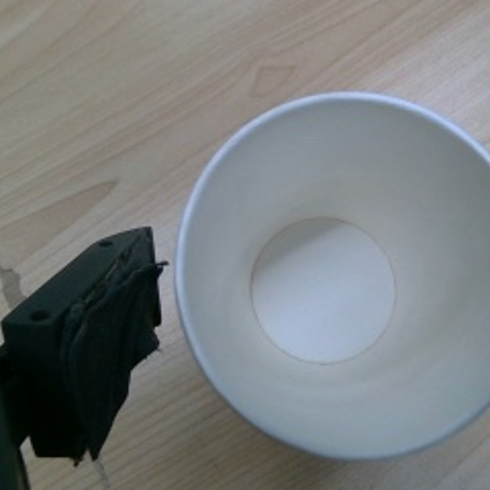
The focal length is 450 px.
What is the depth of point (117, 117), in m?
0.18
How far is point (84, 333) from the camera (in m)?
0.07
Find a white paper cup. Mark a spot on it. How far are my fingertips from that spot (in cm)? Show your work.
Where the fingertips would meet: pixel (335, 252), depth ≈ 11.2 cm
White paper cup: pixel (358, 258), depth ≈ 16.3 cm
Ahead = object depth - fingertip depth = 16.3 - 11.2 = 5.1 cm
Right of the fingertips ≈ 1.3 cm
Down from the fingertips ≈ 0.3 cm
Distance = sqrt(ahead^2 + right^2 + down^2) = sqrt(5.1^2 + 1.3^2 + 0.3^2) = 5.3 cm
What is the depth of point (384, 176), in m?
0.10
